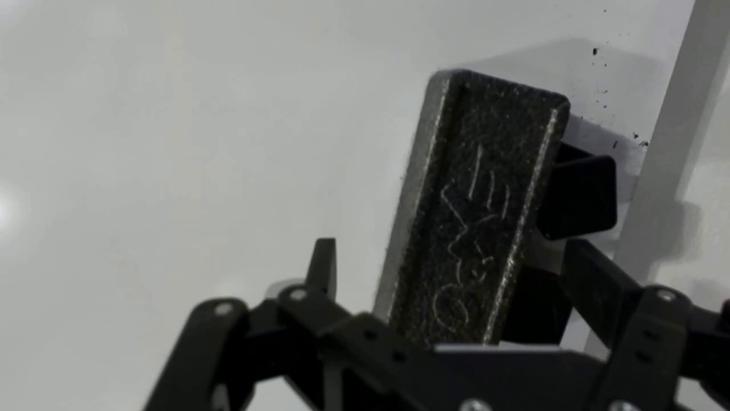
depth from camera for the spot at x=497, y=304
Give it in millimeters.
171 millimeters

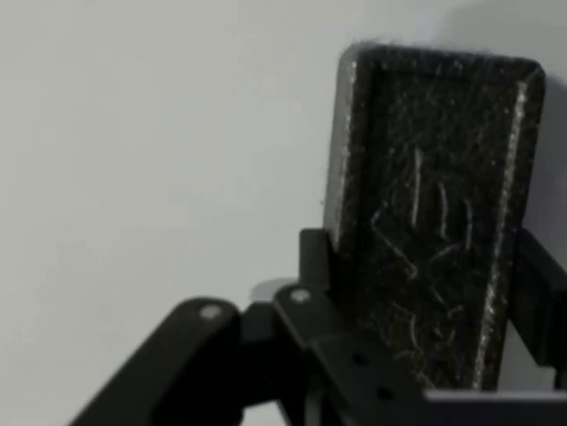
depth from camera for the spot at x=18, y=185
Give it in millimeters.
198 millimeters

